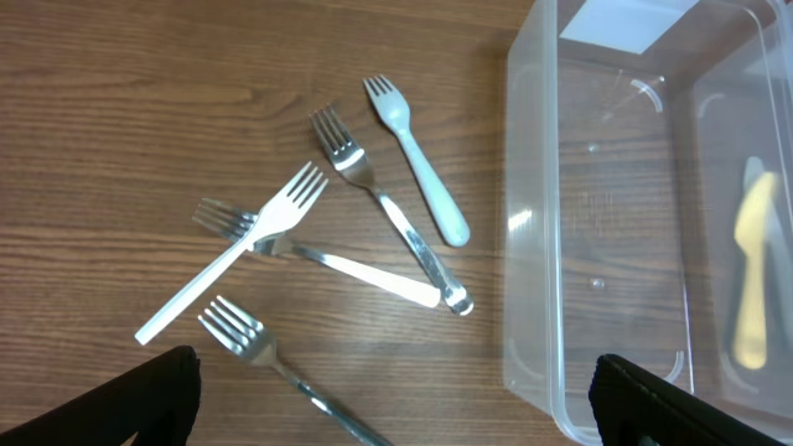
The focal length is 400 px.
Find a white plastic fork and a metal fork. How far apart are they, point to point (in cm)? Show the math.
White plastic fork: pixel (387, 98), depth: about 32.8 cm
Metal fork: pixel (348, 159), depth: about 31.5 cm
Gap across the image: about 6.0 cm
Depth gap = 32.8 - 31.5 = 1.3 cm
Total distance = sqrt(gap across the image^2 + depth gap^2) = sqrt(6.0^2 + 1.3^2) = 6.1 cm
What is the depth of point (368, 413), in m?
0.28
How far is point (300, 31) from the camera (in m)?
0.34
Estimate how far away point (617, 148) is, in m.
0.36
